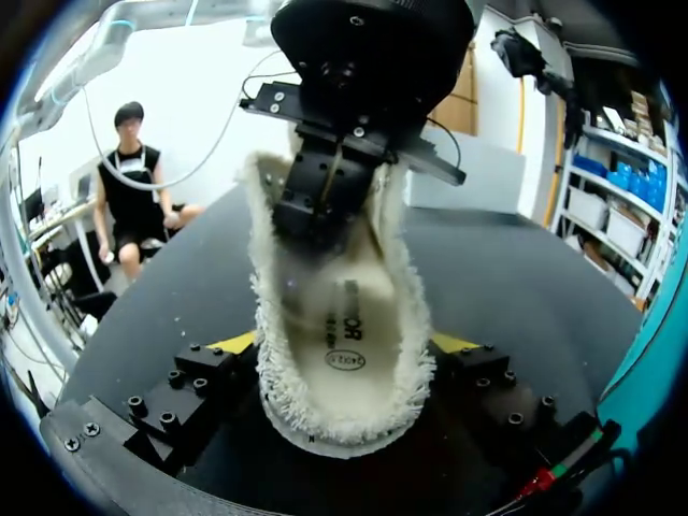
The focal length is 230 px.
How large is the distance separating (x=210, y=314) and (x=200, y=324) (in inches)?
0.43

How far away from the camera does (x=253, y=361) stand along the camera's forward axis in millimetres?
84

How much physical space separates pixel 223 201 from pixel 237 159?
4.133 ft

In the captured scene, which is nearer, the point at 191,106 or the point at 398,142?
the point at 398,142

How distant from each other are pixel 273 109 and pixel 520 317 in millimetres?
228

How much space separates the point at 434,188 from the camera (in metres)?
0.363

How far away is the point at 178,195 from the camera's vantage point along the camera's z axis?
1.439m

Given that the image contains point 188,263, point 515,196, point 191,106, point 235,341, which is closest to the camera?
point 235,341

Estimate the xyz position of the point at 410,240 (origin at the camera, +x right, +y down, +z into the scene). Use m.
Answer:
(0.076, -0.017, 0.257)

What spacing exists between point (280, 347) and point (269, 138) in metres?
1.586

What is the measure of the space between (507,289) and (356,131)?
0.191 meters

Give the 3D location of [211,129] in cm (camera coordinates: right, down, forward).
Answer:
(-95.5, -90.0, 125.1)

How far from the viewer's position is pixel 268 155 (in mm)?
122

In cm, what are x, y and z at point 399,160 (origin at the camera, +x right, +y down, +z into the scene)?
(2.9, -5.0, 11.2)

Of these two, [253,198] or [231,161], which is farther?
[231,161]

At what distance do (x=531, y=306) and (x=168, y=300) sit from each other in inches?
12.38

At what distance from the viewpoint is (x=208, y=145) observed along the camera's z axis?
1304 millimetres

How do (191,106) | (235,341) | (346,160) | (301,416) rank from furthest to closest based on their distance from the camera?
(191,106) → (346,160) → (235,341) → (301,416)

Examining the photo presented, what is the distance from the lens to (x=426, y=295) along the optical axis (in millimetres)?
171

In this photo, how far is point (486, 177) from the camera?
36.2 centimetres

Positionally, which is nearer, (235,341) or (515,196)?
(235,341)

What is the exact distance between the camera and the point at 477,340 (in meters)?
0.126

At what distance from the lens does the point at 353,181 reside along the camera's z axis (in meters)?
0.116
